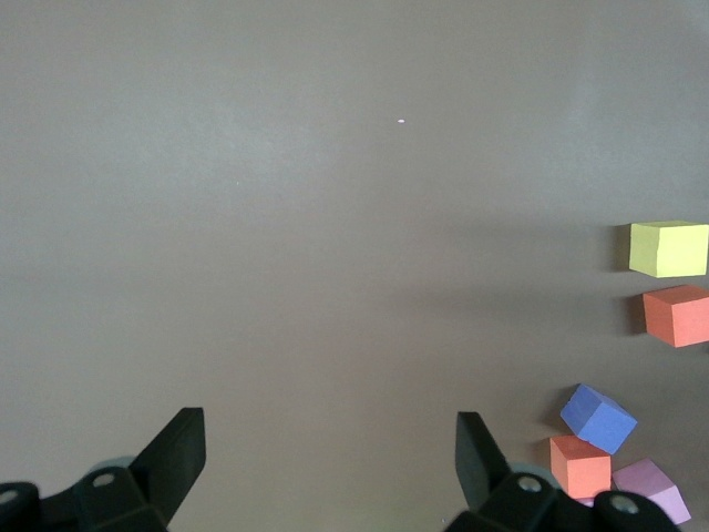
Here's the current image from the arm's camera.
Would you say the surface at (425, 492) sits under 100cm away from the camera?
yes
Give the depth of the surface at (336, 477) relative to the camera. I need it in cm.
66.9cm
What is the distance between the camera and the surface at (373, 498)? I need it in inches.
26.5in
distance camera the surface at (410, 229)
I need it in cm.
59.0cm
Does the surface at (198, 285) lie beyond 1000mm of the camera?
no
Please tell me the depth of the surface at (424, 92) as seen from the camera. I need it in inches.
21.8in
